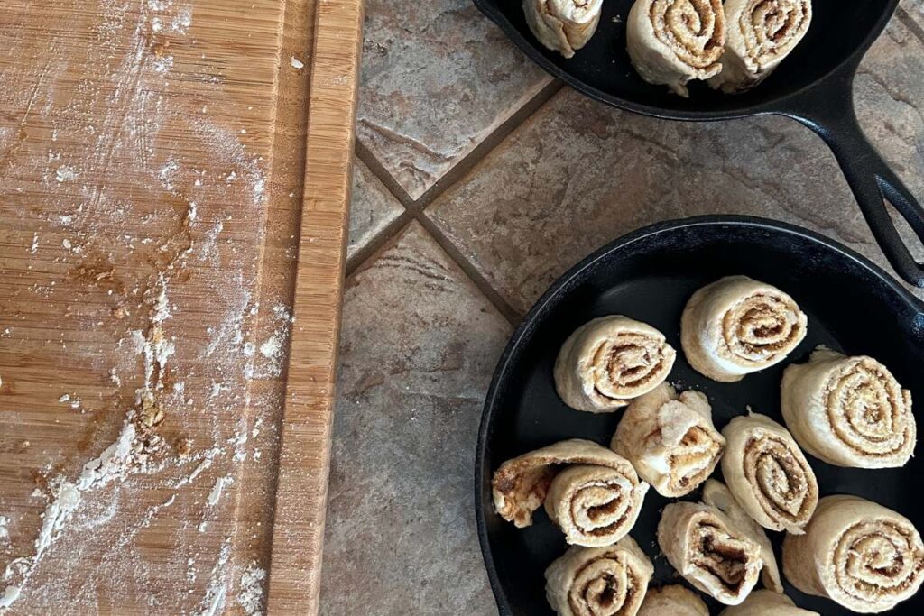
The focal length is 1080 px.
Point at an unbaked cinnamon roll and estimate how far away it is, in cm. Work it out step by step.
Position in the image: (571, 491)
Edge pixels: (494, 479), (643, 500)
Span in pixels = sqrt((643 - 494)^2 + (500 - 479)^2) = 150 px
True span: about 8.0 cm
Depth = focal length * true span / span in pixels = 1080 * 8.0 / 150 = 57.6 cm
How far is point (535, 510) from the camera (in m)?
0.60
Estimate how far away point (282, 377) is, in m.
0.56
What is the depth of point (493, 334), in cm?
63.9
